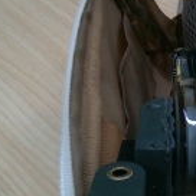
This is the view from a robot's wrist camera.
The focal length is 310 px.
1. depth from camera for the pouch at (82, 77)
Use a full sentence.
The depth of the pouch at (82, 77) is 13.8 centimeters.
2. What distance separates the dark marker at (193, 121) from the camera? Use a full sentence.
In this image, the depth of the dark marker at (193, 121) is roughly 8.7 centimeters.
3. What's the range from the camera to point (63, 126)? Use a full sentence.
The z-distance from the camera to point (63, 126) is 11.6 centimeters.
